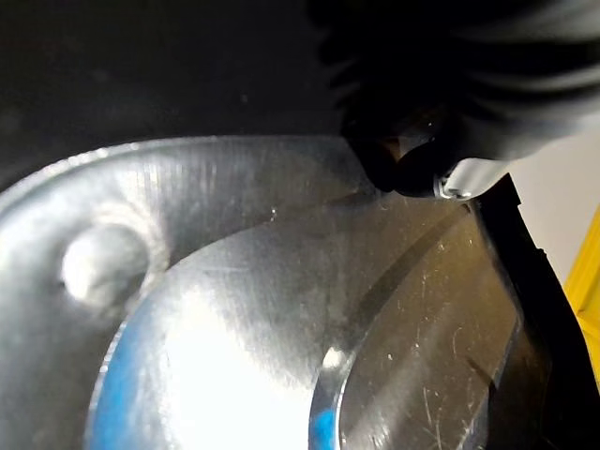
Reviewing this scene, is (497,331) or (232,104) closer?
(232,104)

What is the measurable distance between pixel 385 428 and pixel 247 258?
0.091m

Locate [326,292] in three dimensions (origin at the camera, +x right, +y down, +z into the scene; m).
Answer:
(0.006, 0.021, 0.100)

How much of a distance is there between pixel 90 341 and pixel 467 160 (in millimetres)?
111

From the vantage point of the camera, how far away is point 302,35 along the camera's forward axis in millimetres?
83

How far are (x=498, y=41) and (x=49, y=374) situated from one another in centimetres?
11.9

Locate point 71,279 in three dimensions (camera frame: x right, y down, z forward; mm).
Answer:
(-57, 11, 67)

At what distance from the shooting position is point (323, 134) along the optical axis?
100 millimetres

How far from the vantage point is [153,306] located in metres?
0.075

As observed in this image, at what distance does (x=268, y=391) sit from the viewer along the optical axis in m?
0.085

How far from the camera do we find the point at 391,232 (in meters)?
0.116

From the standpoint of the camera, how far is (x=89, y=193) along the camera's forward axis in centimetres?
7.3

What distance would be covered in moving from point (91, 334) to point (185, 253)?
1.11 inches

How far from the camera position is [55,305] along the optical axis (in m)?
0.064

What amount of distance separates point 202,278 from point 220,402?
0.035m

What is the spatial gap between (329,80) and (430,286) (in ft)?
0.322

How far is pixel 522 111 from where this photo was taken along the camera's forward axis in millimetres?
67

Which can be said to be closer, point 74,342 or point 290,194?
point 74,342

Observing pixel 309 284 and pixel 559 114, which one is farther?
pixel 309 284

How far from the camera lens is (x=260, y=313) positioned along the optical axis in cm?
8.6

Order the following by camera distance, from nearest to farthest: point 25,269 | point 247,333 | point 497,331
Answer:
1. point 25,269
2. point 247,333
3. point 497,331

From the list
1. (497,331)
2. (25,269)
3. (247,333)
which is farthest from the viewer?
(497,331)

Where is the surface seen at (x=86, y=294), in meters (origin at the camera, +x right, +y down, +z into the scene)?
(-0.054, 0.015, 0.068)
